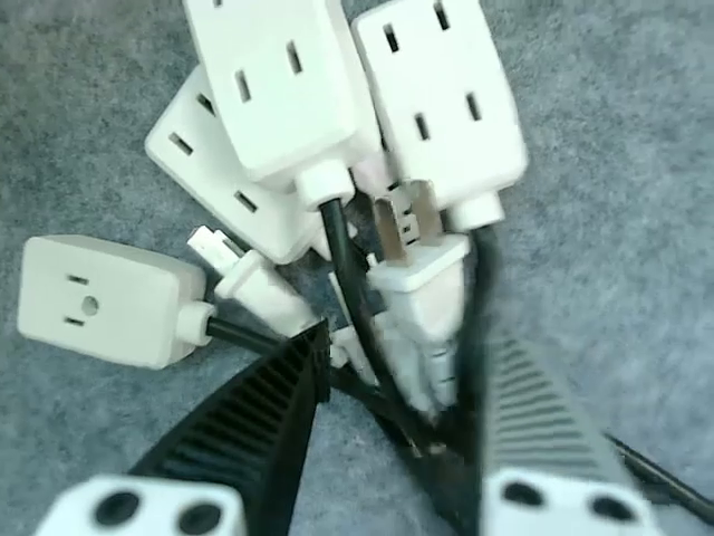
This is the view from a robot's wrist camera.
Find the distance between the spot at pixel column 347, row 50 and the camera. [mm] approx. 95 millimeters
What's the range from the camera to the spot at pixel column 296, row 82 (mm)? approx. 90 millimeters
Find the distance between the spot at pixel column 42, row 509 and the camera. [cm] approx. 16.4 centimeters
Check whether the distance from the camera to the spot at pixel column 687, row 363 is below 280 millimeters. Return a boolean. true
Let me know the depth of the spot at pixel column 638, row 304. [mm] approx. 122 millimeters
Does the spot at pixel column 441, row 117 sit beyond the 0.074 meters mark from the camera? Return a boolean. true
